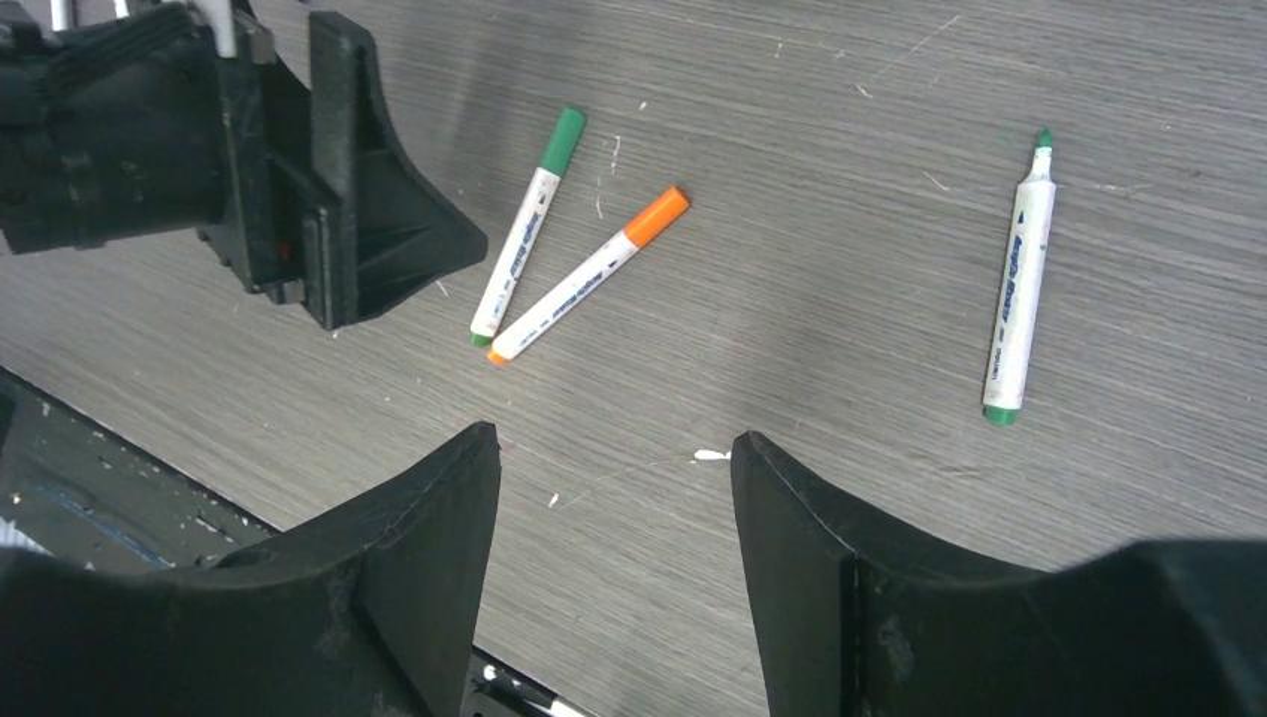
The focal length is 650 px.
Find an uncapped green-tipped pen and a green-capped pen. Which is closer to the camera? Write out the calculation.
Uncapped green-tipped pen: at (1019, 286), depth ≈ 24.3 cm
Green-capped pen: at (525, 247), depth ≈ 31.5 cm
Comparison: 24.3 < 31.5
Answer: uncapped green-tipped pen
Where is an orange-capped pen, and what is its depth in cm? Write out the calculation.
Position in the image: (590, 275)
Endpoints: (490, 360), (684, 194)
Apparent size = sqrt((684 - 490)^2 + (360 - 194)^2) = 255 px
Real size ≈ 12.4 cm
Depth = focal length * real size / apparent size = 650 * 12.4 / 255 = 31.6 cm
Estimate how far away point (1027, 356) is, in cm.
24.6
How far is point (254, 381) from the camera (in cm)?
38.8
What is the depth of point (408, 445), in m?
0.353
